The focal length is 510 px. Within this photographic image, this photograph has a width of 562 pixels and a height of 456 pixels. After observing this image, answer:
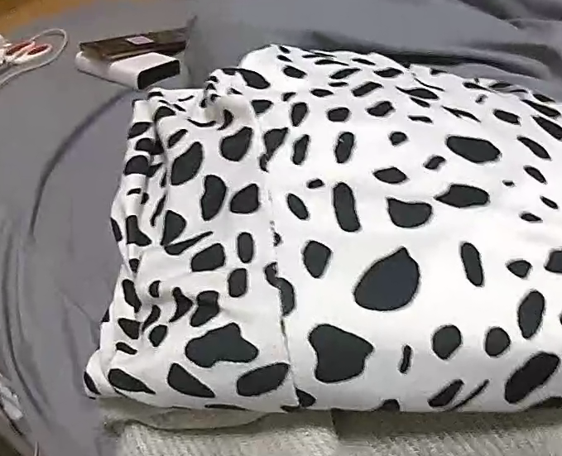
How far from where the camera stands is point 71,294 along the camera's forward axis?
347 millimetres

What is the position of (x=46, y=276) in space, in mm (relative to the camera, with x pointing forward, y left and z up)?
(358, 178, -29)

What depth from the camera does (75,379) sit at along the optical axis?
0.313 meters

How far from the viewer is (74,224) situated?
380 mm

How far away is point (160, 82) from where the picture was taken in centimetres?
52.4

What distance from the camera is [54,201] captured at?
15.45 inches

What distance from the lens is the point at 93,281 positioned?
13.78 inches

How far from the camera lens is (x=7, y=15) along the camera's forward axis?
690 millimetres

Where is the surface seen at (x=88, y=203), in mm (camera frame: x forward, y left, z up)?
(390, 154, 25)

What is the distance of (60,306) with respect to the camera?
1.126ft

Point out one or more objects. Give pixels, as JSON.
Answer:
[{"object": "power bank", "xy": [128, 68]}]
